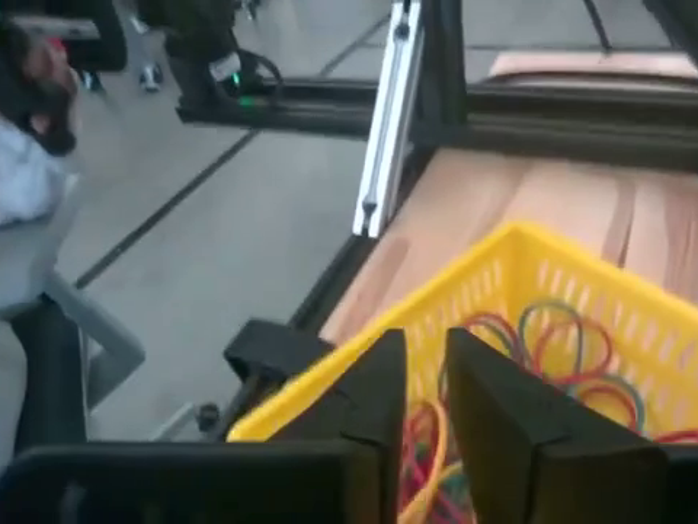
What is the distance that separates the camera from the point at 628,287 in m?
0.168

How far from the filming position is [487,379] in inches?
3.05

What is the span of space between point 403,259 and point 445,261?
0.025 m

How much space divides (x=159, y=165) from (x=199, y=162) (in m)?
0.205

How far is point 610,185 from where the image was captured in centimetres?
29.0

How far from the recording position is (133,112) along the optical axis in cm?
271.2

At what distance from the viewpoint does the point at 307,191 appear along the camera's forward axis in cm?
178.0

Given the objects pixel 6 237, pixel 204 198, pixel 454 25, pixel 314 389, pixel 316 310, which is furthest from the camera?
pixel 204 198

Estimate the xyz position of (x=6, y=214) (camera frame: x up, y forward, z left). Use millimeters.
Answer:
(53, 560, 387)

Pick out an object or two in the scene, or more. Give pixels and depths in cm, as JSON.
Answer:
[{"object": "bin", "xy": [671, 328], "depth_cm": 15.9}, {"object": "thin slit", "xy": [419, 393], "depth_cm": 20.2}]

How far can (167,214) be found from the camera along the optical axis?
1873mm

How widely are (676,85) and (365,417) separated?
384mm

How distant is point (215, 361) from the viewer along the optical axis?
50.46 inches

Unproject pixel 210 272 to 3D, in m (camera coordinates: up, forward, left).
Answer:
(-0.035, 1.560, 0.444)

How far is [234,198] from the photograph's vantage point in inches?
72.93

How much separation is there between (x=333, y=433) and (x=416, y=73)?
283 millimetres

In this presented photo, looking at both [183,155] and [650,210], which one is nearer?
[650,210]

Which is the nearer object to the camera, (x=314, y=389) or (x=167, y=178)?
(x=314, y=389)
